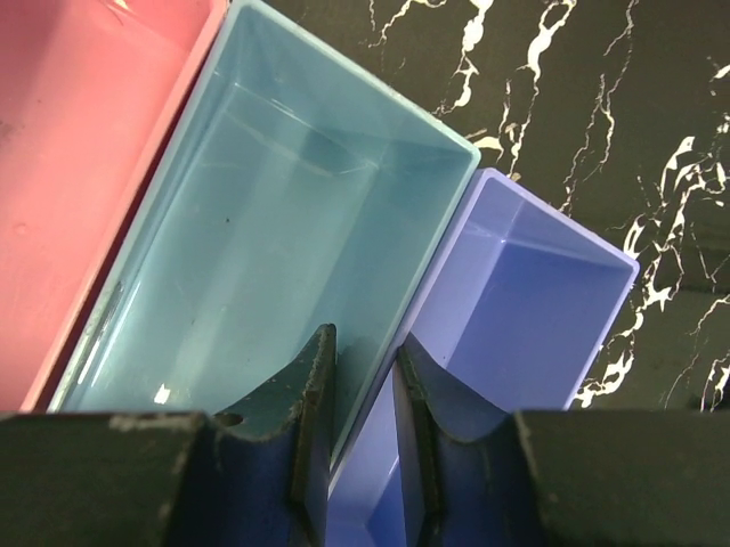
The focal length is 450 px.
**How far are the point at (121,149) and the point at (668,57) from each other? Answer in cm.**
25.8

**Distance of the point at (512,67) relative to the point at (137,67)? Answer in cm.**
15.4

**Length of the straight line joining the point at (492,496) and the point at (123,483)? Answer in cm.**
3.4

**Would you say the point at (123,483) lies more than 1 cm from where the camera is? Answer yes or no.**
Yes.

